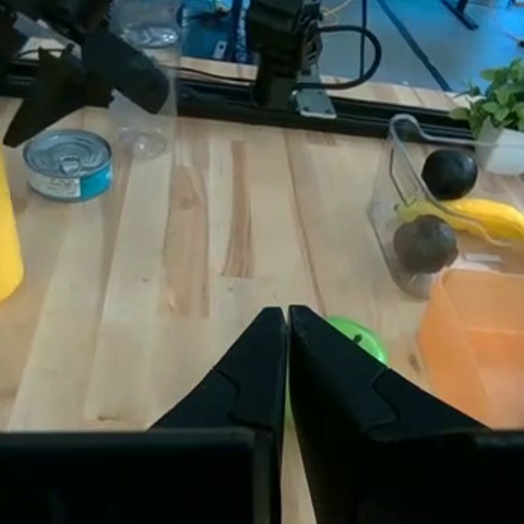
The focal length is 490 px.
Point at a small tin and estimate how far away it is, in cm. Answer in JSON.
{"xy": [65, 153], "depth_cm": 48.9}
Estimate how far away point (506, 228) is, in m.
0.526
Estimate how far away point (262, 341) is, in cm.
8.5
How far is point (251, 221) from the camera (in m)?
0.509
